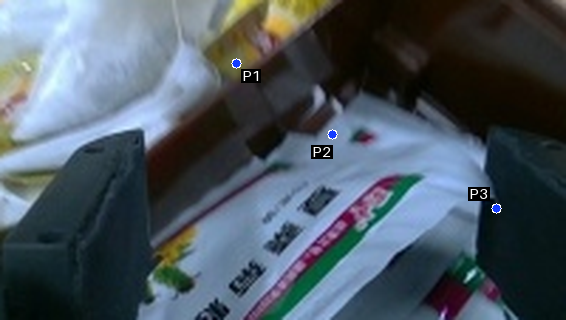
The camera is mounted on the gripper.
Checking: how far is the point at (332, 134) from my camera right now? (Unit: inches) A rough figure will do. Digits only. 7
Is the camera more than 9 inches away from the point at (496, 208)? No.
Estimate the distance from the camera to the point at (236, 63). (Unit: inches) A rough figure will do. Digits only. 5
